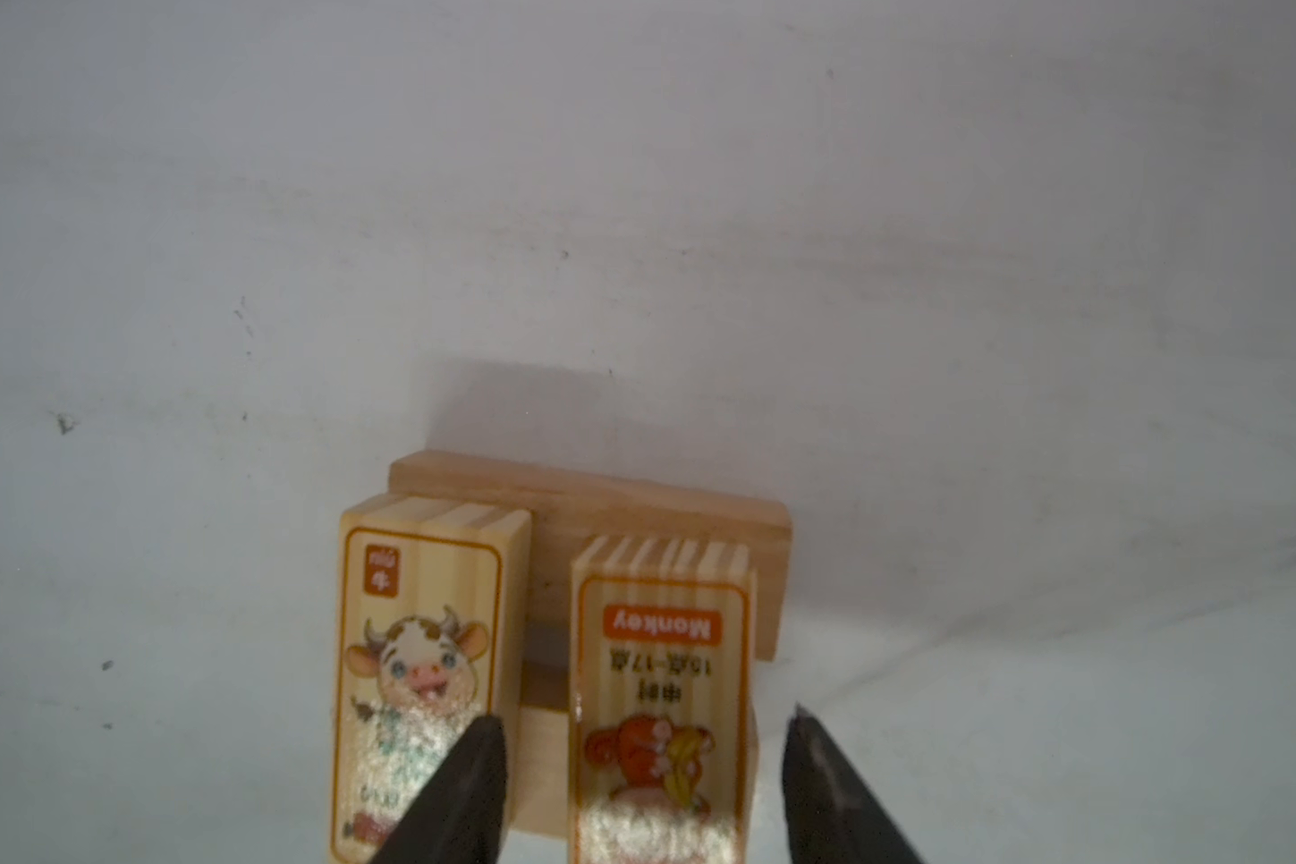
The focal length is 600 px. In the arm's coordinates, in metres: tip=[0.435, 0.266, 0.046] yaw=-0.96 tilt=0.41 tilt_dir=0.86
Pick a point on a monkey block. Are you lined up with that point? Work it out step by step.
Monkey block: pixel (662, 734)
Where the gripper would land: (635, 746)
Offset right in the image ≈ 0.004 m
Offset up in the image ≈ 0.002 m
Image right, in the arm's axes = (cos(yaw), sin(yaw)) = (cos(-0.96), sin(-0.96)) = (0.574, -0.819)
Image up, in the arm's axes = (-sin(yaw), cos(yaw)) = (0.819, 0.574)
Move = offset right × image right + offset up × image up = 0.004 × (0.574, -0.819) + 0.002 × (0.819, 0.574) = (0.004, -0.002) m
Target = tip + move = (0.435, 0.266) + (0.004, -0.002) = (0.439, 0.264) m
Length of the move = √(0.004² + (-0.002)²) = 0.004 m
Lined up (within 0.02 m)? 0.004 < 0.02, so yes
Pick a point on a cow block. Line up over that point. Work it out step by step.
Cow block: pixel (415, 642)
Where the gripper would land: (635, 746)
Offset right in the image ≈ -0.037 m
Offset up in the image ≈ 0.014 m
Image right, in the arm's axes = (cos(yaw), sin(yaw)) = (cos(-0.96), sin(-0.96)) = (0.574, -0.819)
Image up, in the arm's axes = (-sin(yaw), cos(yaw)) = (0.819, 0.574)
Move = offset right × image right + offset up × image up = -0.037 × (0.574, -0.819) + 0.014 × (0.819, 0.574) = (-0.010, 0.038) m
Target = tip + move = (0.435, 0.266) + (-0.010, 0.038) = (0.425, 0.304) m
Length of the move = √((-0.010)² + 0.038²) = 0.039 m
Lined up already (within 0.02 m)? 0.039 ≥ 0.02, so no
